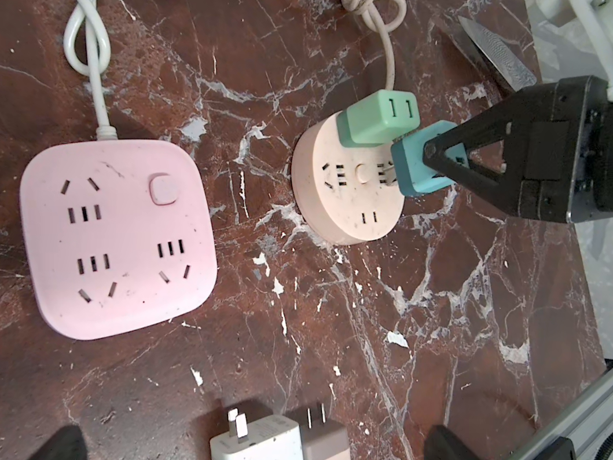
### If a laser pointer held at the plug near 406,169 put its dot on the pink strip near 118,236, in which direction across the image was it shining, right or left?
left

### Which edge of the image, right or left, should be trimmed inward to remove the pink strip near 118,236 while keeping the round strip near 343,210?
left

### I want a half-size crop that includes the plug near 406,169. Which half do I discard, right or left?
left

